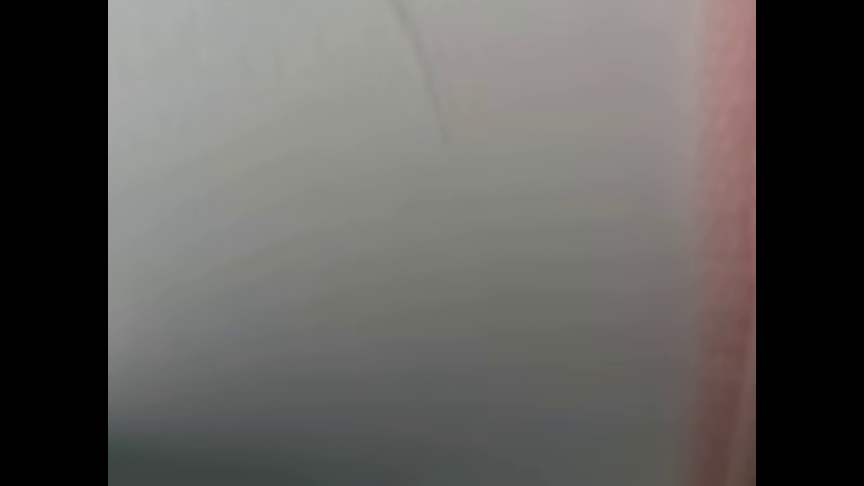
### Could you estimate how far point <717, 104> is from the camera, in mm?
108 mm

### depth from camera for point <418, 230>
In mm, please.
111 mm

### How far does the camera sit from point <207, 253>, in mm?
111 mm

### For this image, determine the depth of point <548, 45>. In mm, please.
105 mm

